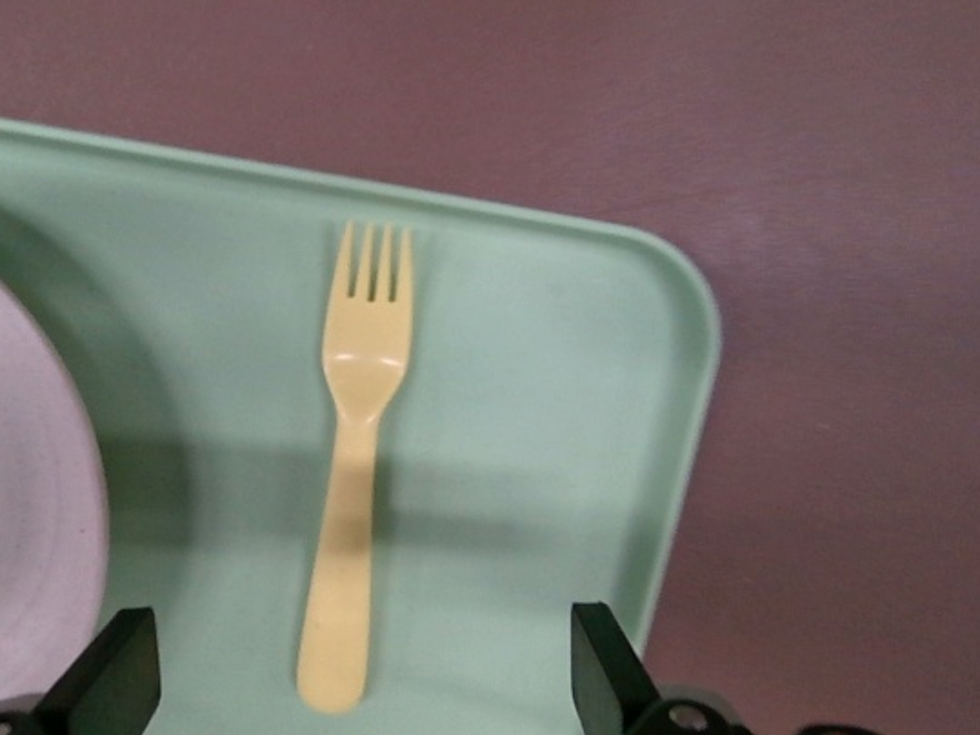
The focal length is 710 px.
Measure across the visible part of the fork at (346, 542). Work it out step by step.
Real size ~ 14.5 cm
Opposite edges: (329, 712), (374, 263)
Size in the image = sqrt((374 - 329)**2 + (712 - 263)**2) = 451 px
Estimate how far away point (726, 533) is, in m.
0.22
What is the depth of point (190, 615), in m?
0.23
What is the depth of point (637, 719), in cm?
11.1
